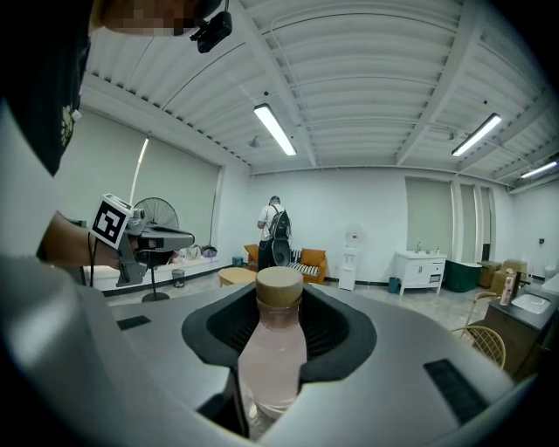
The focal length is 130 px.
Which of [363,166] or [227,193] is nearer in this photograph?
[363,166]

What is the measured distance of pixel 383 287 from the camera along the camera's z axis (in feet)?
7.321

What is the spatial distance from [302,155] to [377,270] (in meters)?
3.126

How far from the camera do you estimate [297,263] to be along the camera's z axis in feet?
10.006

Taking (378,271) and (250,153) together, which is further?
(250,153)

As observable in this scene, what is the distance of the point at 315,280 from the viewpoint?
91.92 inches

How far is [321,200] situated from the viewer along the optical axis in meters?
3.058

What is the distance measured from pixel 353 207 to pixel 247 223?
2.836 m

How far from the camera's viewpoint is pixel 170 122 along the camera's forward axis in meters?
1.579

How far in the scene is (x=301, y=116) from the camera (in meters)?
1.694

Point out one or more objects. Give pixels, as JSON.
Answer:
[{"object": "pale container", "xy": [274, 345]}]

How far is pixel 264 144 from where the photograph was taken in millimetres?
2620

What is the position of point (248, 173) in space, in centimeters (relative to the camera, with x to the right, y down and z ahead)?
(-90.0, -137.7, 376.2)

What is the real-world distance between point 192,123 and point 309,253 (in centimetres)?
355.7

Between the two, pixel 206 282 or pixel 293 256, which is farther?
pixel 293 256

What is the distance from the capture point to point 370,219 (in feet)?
8.431

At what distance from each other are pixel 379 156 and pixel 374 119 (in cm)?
122.5

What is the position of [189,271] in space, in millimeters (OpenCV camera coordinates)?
(-1796, 1047, 2264)
